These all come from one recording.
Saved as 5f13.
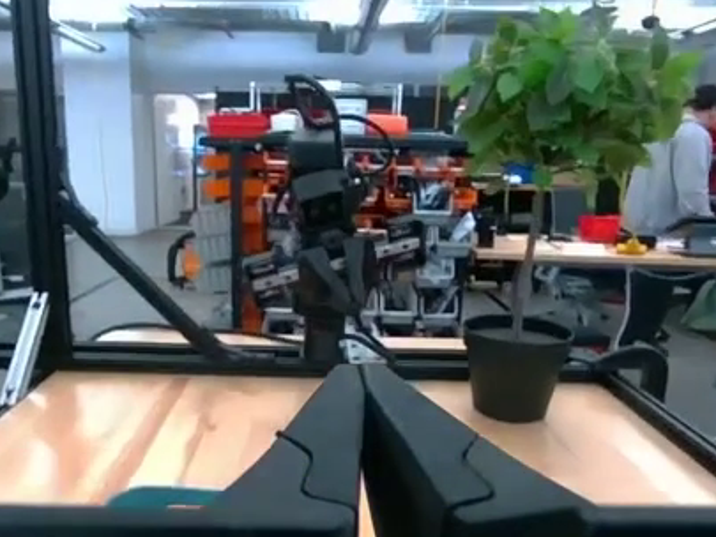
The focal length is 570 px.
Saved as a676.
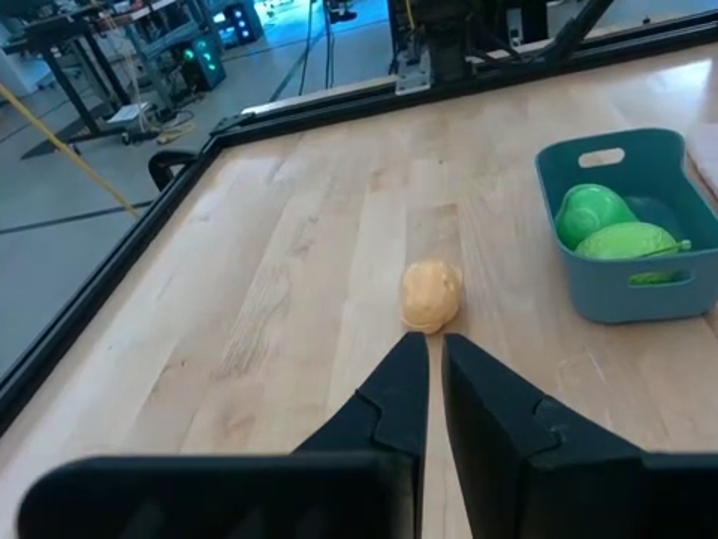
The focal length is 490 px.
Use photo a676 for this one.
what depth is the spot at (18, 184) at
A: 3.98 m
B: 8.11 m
A
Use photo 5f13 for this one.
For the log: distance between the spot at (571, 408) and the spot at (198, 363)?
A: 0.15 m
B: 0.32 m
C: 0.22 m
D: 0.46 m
D
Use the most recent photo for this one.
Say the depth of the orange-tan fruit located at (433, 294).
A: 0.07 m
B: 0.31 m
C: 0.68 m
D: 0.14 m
B
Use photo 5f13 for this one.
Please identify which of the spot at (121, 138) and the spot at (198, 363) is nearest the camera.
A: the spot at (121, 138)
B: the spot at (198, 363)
B
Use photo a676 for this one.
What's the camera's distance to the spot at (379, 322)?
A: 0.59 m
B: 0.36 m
B
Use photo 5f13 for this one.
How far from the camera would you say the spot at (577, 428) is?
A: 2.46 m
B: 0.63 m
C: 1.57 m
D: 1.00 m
B
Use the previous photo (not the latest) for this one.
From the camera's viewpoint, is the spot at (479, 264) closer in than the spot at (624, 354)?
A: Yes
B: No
B
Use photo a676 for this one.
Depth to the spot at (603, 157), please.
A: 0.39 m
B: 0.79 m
A
